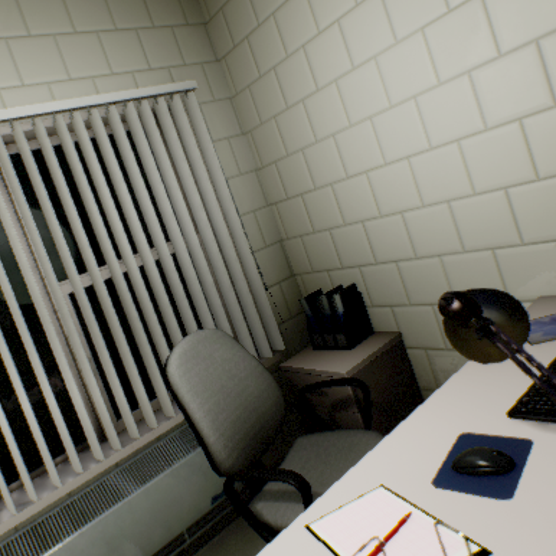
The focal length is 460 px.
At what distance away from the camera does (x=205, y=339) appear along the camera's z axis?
199 cm

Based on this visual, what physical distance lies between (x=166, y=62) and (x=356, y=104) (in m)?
1.19

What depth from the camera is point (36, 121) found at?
204cm

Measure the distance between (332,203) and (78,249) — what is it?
4.78 feet

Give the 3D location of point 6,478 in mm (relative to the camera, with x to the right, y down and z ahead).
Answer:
(-1316, 966, 2123)

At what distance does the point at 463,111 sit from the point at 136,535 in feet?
7.95

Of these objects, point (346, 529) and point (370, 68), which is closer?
point (346, 529)

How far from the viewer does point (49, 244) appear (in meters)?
2.32

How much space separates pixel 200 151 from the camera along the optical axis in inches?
108

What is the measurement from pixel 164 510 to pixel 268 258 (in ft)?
5.11

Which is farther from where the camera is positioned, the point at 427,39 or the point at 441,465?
the point at 427,39

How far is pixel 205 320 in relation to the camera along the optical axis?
2.56 meters

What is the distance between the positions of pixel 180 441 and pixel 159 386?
0.35 metres

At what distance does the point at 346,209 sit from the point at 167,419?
1.50m

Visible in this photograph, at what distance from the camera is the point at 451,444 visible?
131 cm

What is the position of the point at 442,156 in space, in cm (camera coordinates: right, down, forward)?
(72, -55, 215)

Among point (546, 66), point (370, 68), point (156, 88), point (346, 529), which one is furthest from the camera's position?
point (156, 88)

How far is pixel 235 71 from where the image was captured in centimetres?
285

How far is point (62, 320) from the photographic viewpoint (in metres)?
2.10

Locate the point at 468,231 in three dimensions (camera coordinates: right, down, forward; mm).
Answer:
(840, -221, 2206)

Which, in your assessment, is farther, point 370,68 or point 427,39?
point 370,68

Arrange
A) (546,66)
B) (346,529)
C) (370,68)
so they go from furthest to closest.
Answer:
(370,68) → (546,66) → (346,529)

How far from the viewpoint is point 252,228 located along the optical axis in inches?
117
